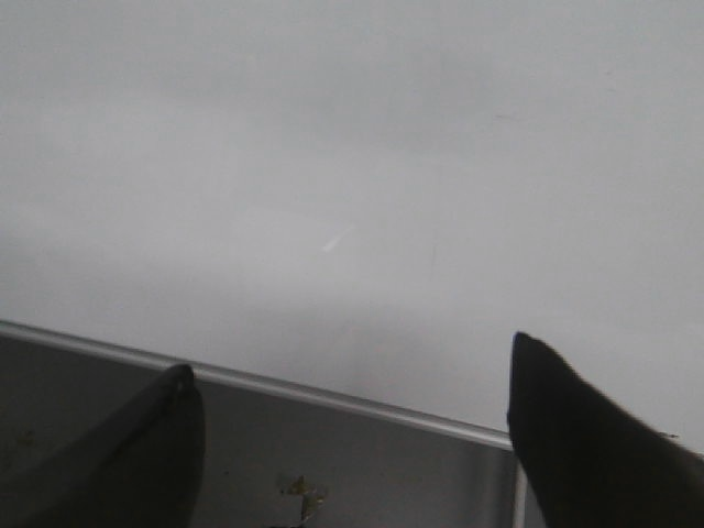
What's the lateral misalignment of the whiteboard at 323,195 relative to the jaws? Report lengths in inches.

left by 0.8

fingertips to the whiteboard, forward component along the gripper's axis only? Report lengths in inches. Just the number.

8.8

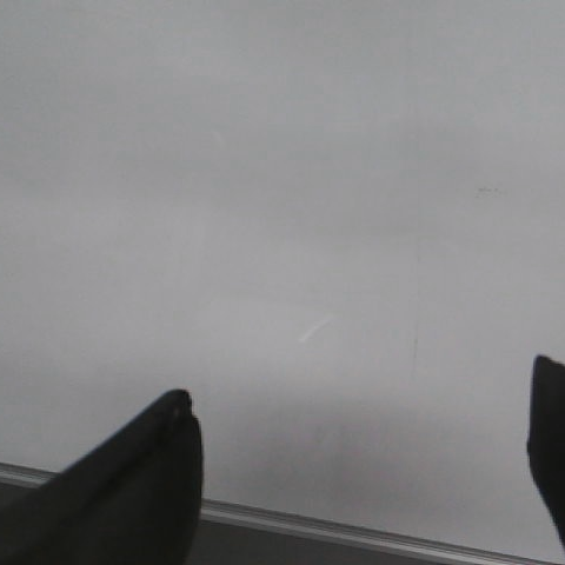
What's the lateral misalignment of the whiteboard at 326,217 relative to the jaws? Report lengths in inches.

left by 0.8

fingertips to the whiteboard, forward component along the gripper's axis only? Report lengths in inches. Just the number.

7.3

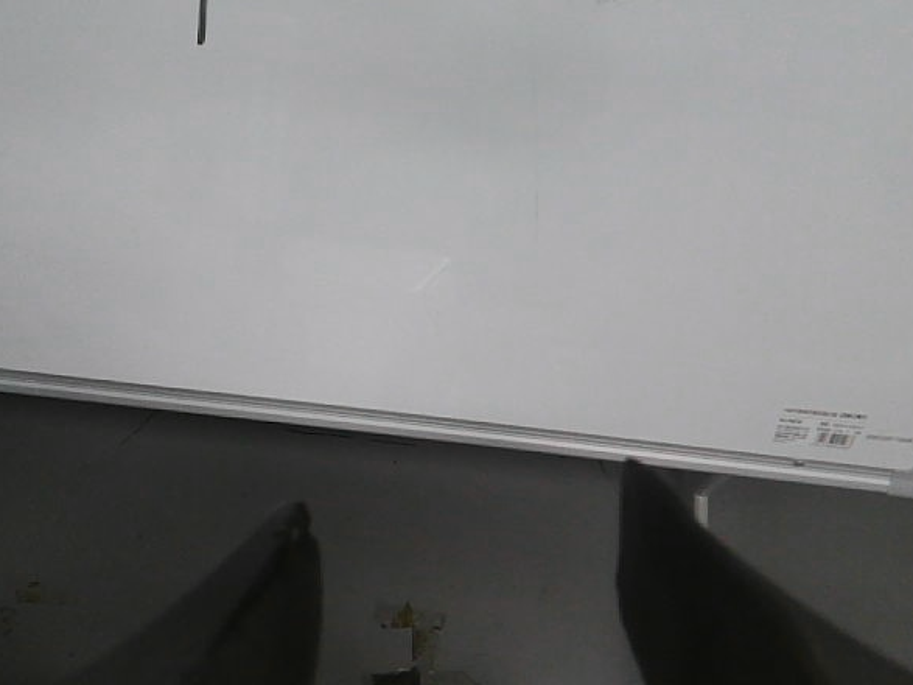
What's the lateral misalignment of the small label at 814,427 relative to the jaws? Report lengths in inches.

right by 7.7

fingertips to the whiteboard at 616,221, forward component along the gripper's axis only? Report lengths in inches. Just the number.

11.1

